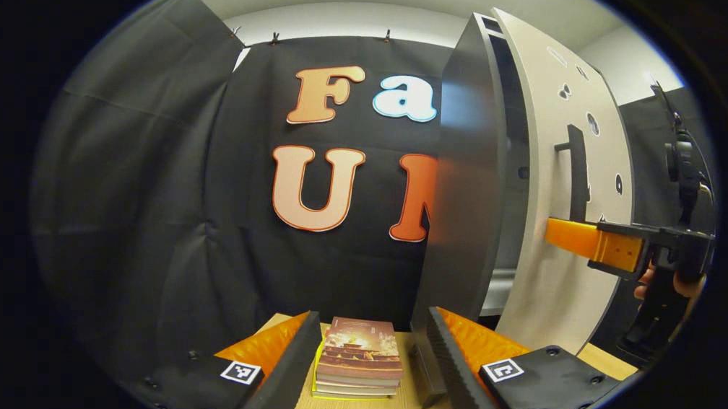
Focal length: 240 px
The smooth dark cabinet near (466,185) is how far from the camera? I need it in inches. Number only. 14.7
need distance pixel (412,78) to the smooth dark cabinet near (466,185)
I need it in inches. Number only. 24.7
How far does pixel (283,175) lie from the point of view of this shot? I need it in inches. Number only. 29.6
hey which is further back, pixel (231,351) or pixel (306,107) pixel (306,107)
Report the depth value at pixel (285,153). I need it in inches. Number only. 29.7
